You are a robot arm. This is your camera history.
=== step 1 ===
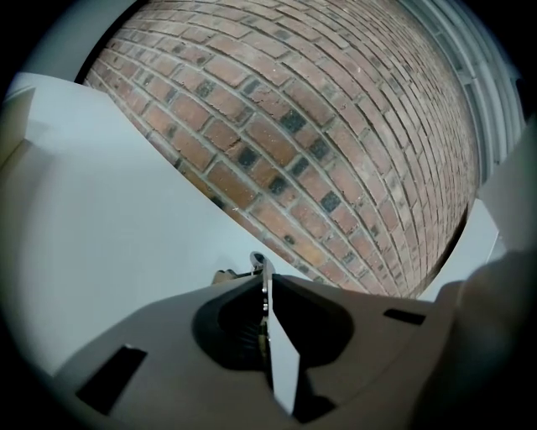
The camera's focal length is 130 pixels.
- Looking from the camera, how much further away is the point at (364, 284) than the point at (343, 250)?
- Approximately 0.060 meters.
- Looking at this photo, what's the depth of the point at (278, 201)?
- Approximately 0.265 meters.
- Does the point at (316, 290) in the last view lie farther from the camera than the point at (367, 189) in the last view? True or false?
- False.
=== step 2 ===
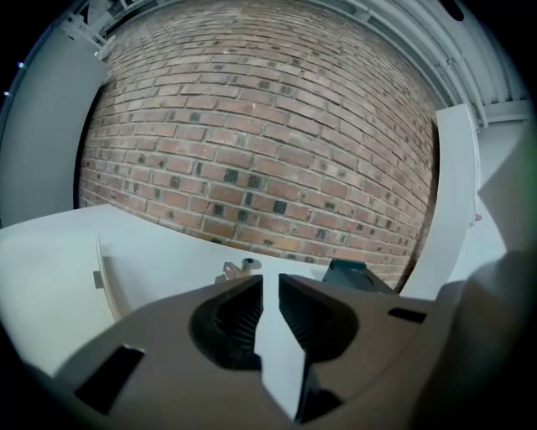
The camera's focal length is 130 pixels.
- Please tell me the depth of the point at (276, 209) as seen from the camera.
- Approximately 0.416 meters.
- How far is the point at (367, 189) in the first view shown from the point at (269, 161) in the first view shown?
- Approximately 0.243 meters.
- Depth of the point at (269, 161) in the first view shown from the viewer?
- Approximately 0.238 meters.
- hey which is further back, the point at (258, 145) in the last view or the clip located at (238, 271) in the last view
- The point at (258, 145) in the last view.
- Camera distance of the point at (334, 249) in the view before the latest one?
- Approximately 0.310 meters.
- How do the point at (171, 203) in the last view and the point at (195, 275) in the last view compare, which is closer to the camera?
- The point at (195, 275) in the last view.
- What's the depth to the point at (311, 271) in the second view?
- Approximately 0.384 meters.
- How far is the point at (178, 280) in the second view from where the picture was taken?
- Approximately 0.208 meters.
